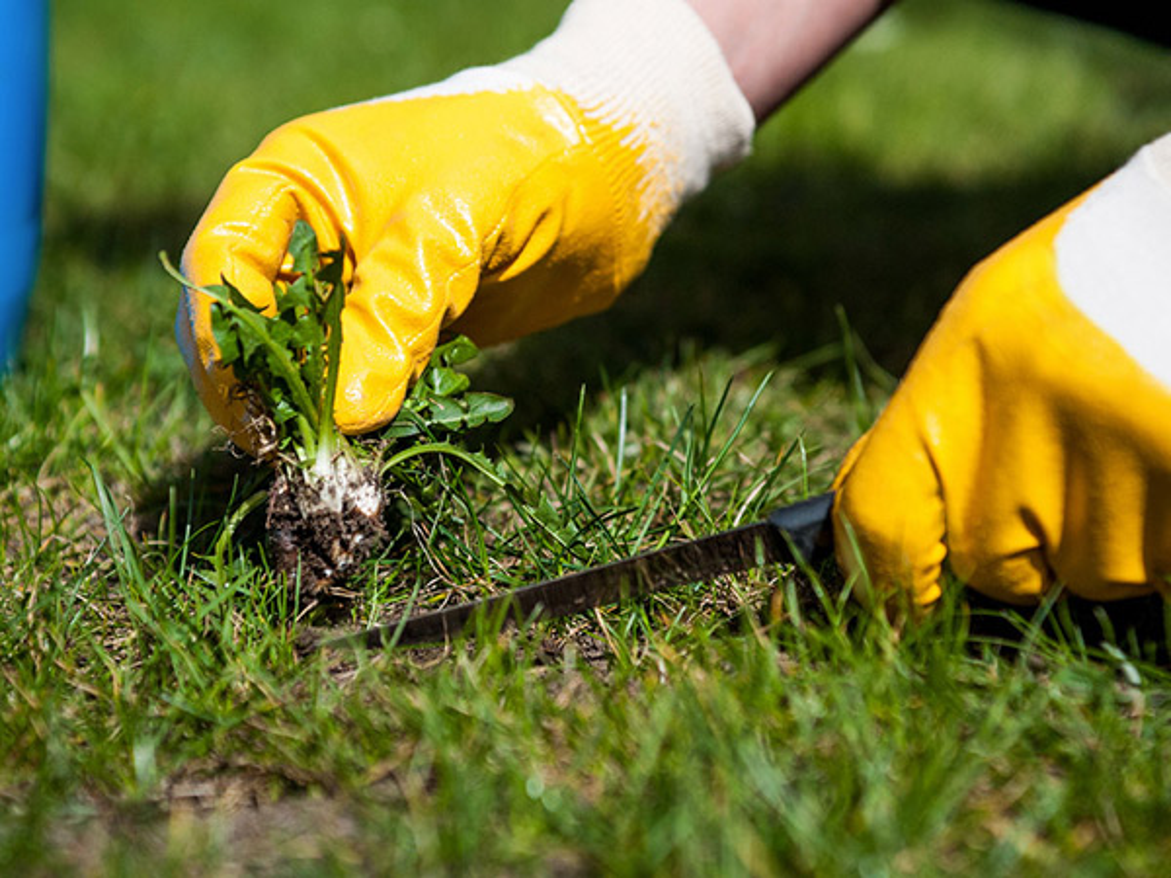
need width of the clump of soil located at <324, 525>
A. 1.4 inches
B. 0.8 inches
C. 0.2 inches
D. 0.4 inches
A
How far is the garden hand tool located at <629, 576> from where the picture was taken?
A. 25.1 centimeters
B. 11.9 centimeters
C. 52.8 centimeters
C
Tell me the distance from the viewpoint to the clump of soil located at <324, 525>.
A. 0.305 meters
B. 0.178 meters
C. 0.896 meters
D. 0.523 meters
D
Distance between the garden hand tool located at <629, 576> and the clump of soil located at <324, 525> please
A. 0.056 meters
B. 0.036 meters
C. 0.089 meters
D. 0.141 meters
C
